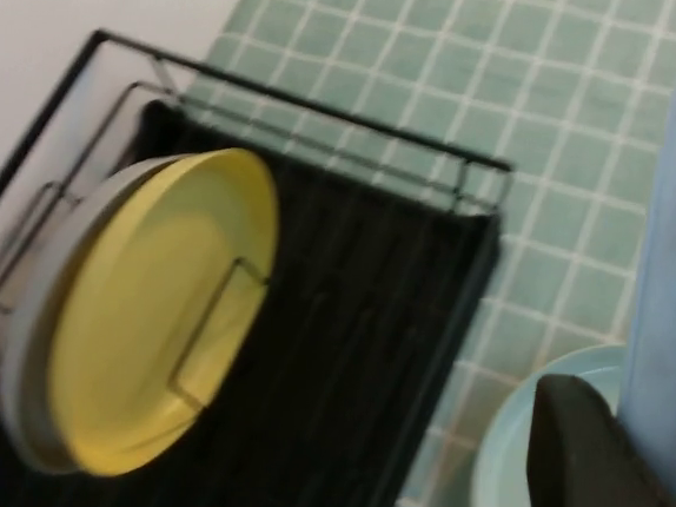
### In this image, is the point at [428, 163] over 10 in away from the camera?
Yes.

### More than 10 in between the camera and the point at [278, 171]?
Yes.

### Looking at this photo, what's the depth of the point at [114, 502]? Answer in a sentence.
That's 18.7 in.

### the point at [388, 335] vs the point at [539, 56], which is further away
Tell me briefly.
Probably the point at [539, 56].

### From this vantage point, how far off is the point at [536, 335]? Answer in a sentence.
The camera is 19.7 in from the point at [536, 335].

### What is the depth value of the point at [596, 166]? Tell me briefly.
Close to 21.2 in.

